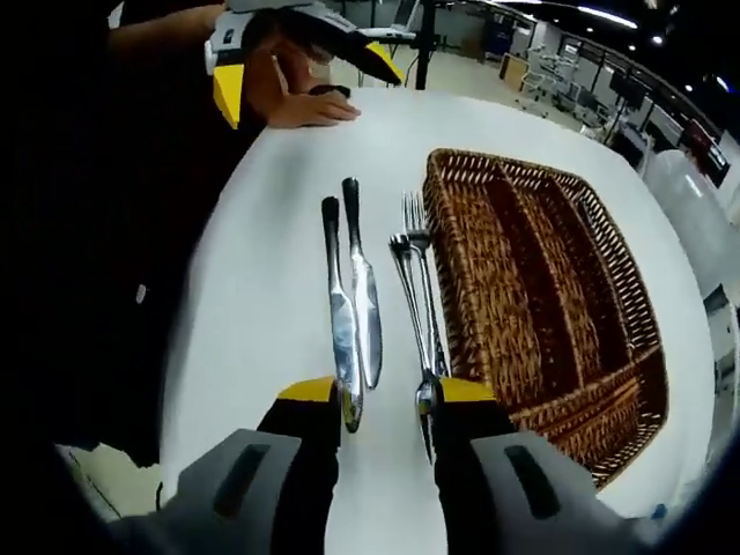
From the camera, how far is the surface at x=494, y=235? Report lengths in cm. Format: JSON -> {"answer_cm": 23.4}
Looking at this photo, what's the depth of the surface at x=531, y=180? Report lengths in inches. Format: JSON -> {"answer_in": 10.4}
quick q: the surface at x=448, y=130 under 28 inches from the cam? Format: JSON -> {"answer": true}
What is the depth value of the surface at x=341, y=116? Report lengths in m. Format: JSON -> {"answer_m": 0.357}
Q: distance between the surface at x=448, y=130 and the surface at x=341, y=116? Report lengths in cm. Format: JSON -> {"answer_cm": 18.6}
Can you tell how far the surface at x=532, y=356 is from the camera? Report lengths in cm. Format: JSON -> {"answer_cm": 16.7}
